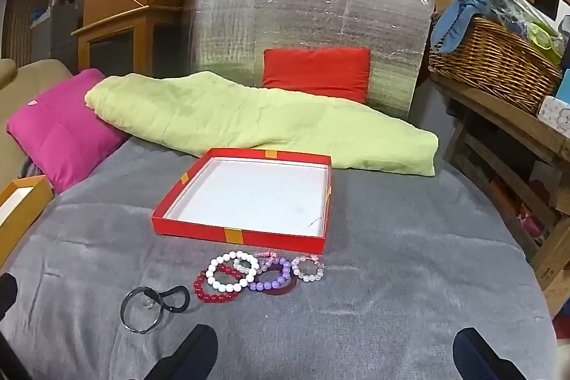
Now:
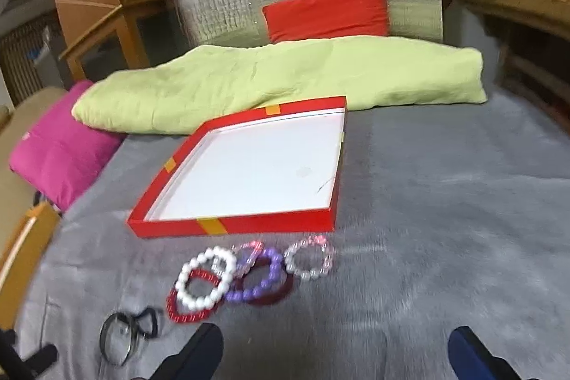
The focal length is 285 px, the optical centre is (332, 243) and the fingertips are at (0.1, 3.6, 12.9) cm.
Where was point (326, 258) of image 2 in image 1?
[319, 270]
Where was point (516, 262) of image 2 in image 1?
[441, 288]
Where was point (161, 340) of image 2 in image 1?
[187, 313]
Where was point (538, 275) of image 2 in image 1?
[455, 297]
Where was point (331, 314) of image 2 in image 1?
[323, 304]
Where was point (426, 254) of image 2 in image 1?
[383, 276]
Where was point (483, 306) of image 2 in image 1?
[418, 310]
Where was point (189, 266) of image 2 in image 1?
[216, 260]
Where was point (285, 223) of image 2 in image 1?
[289, 243]
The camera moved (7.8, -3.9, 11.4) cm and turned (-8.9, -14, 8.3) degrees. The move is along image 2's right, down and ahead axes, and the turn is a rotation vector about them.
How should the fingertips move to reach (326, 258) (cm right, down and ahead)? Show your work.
In image 1: (319, 270)
Lens distortion: small
With the camera's turn undone = (319, 270) rotated by (8.9, 14, -8.3) degrees = (390, 222)
Parallax in x = 390 - 326 = 64 px
Pixels from centre = 390 - 332 = 58 px
Depth = (focal length * move right - pixels from centre * move ahead) / parallax = (285 * 7.8 - 58 * 11.4) / 64 = (2223 - 661.2) / 64 = 1561.8 / 64 = 24.4 cm
Right of the camera = (x - centre x) * depth / focal length = (326 - 332) * 24.4 / 285 = -0.5 cm
Down from the camera = (y - centre y) * depth / focal length = (258 - 243) * 24.4 / 285 = 1.3 cm
From the fingertips = (right, down, depth) - fingertips = (-0.5, 1.3, 24.4) - (0.1, 3.6, 12.9) = (-0.6, -2.3, 11.5) cm
Is that point where the fingertips would close? no
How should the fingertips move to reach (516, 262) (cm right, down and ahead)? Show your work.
In image 1: (441, 288)
Lens distortion: large, but it has little effect on this depth
With the camera's turn undone = (441, 288) rotated by (8.9, 14, -8.3) degrees = (532, 223)
Parallax in y = 223 - 262 = -39 px
Pixels from centre = 223 - 243 = -20 px
Depth = (focal length * move down - pixels from centre * move ahead) / parallax = (285 * (-3.9) - (-20) * 11.4) / (-39) = (-1111.5 - (-228)) / (-39) = -883.5 / (-39) = 22.7 cm
Right of the camera ~ 17.3 cm
Down from the camera ~ 1.7 cm
From the fingertips = (right, down, depth) - fingertips = (17.3, 1.7, 22.7) - (0.1, 3.6, 12.9) = (17.2, -1.9, 9.8) cm
Is that point where the fingertips would close? no
